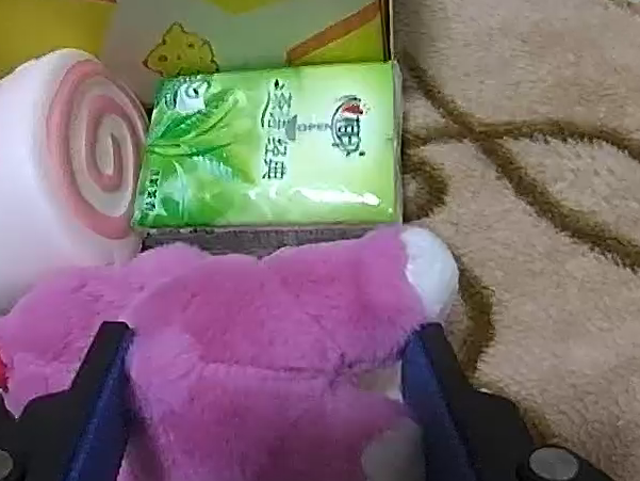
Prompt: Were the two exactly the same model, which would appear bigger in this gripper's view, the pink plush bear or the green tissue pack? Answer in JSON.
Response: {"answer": "the pink plush bear"}

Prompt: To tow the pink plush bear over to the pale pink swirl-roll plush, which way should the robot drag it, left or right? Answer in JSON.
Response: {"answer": "left"}

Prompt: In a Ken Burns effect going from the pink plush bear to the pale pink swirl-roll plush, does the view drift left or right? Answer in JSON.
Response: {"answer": "left"}

